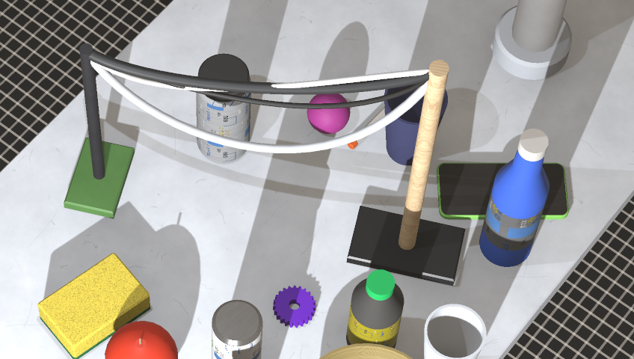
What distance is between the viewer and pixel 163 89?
7.537 ft

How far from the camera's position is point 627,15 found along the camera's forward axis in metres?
2.381

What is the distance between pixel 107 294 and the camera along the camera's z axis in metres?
2.121

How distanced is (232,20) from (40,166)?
0.991ft

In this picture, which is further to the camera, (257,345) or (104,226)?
(104,226)

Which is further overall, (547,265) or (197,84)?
(547,265)

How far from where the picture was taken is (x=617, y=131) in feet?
7.539

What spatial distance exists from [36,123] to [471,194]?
118.5 cm

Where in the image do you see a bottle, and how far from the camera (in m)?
(375, 310), 2.043 m

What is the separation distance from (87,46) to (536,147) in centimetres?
47.7

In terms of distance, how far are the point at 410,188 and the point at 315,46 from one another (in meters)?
0.328

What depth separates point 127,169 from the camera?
7.304 ft

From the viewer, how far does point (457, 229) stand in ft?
7.234

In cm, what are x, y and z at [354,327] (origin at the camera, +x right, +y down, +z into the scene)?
(4.1, 15.9, 208.5)

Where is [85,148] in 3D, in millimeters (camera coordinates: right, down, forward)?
(-268, -36, 2235)

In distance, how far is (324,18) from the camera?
2.358 metres

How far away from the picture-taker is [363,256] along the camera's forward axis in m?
2.183
